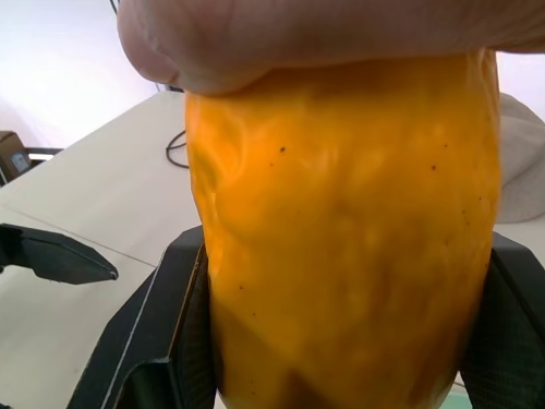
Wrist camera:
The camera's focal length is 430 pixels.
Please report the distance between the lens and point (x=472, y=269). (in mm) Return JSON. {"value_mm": 64}
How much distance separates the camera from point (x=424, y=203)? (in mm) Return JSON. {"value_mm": 57}
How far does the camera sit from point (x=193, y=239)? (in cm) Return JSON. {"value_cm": 7.8}
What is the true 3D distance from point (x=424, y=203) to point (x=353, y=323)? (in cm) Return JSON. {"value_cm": 2.0}
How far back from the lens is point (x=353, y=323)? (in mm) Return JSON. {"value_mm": 61}
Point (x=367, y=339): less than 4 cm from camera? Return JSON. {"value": false}
